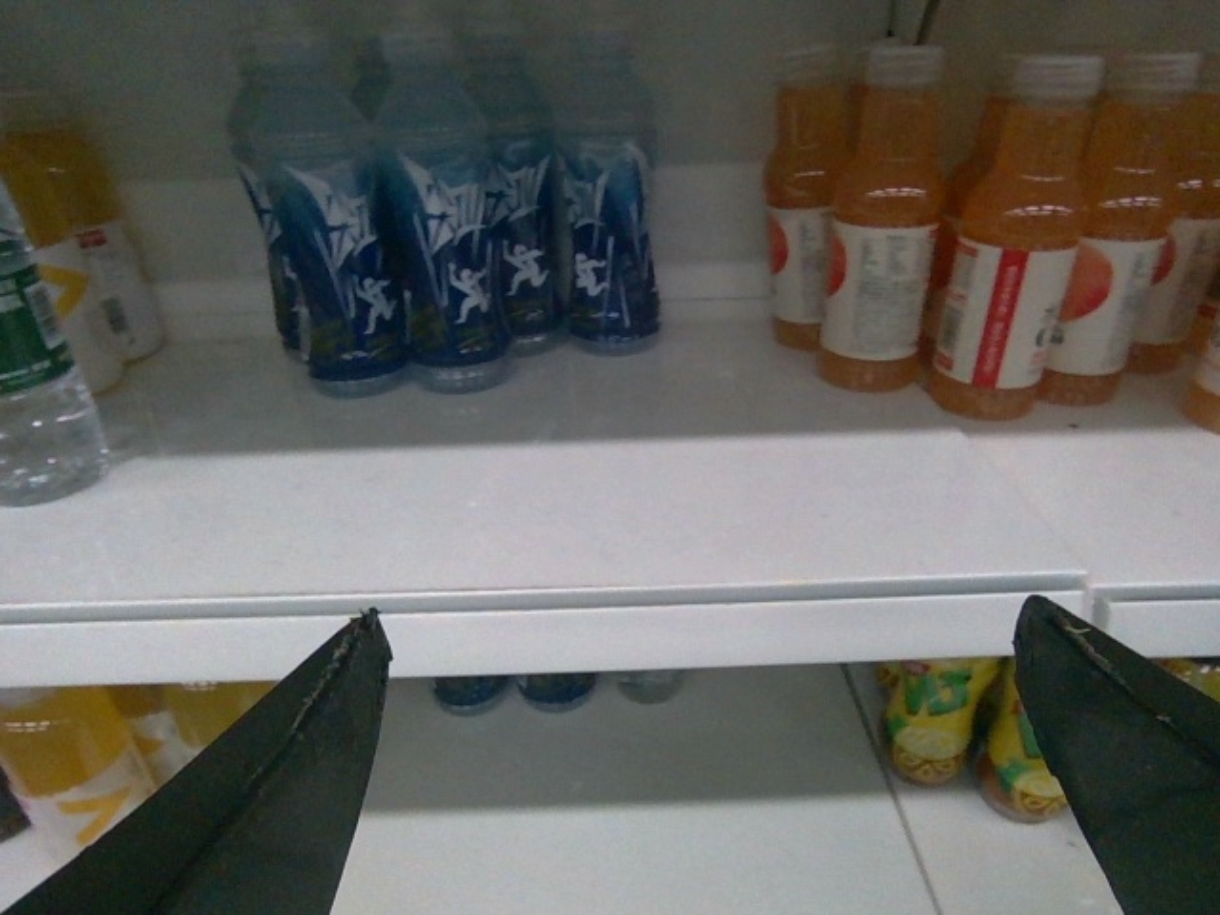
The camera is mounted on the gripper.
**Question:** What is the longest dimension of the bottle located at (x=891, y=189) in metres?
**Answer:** 0.192

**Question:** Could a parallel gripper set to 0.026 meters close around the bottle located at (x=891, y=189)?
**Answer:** no

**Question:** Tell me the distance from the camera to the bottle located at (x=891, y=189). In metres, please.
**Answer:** 0.431

